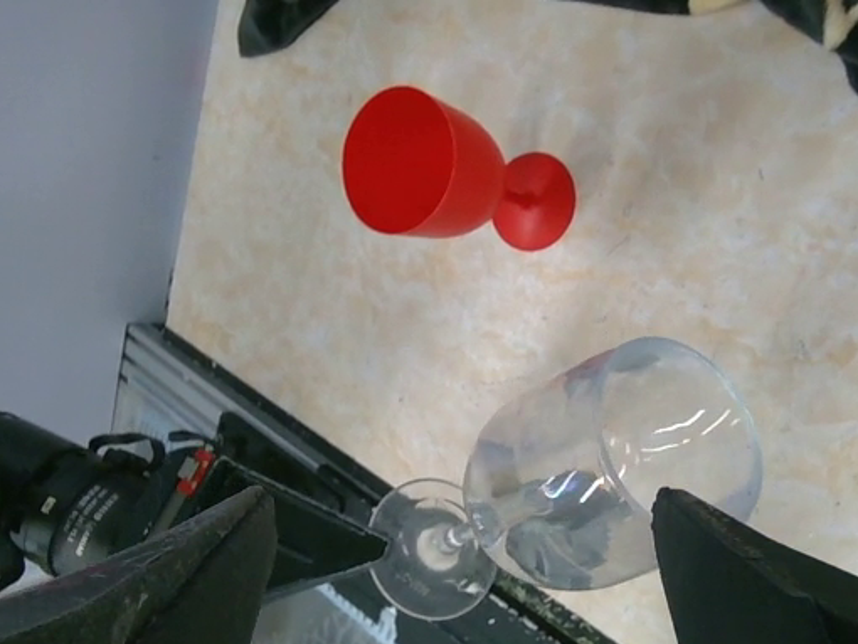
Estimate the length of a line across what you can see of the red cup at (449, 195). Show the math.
Real size ≈ 7.2 cm
Endpoints: (429, 236), (483, 128)
Size in the image = √((483 - 429)² + (236 - 128)²) = 121 px
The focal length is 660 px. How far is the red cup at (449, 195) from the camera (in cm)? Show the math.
Depth = focal length × real size / size in the image = 660 × 7.2 / 121 = 39.3 cm
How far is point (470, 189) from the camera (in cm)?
37.7
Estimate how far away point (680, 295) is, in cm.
46.4
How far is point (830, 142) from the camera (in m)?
0.40
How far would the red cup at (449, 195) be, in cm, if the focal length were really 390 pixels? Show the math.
Depth = focal length × real size / size in the image = 390 × 7.2 / 121 = 23.2 cm
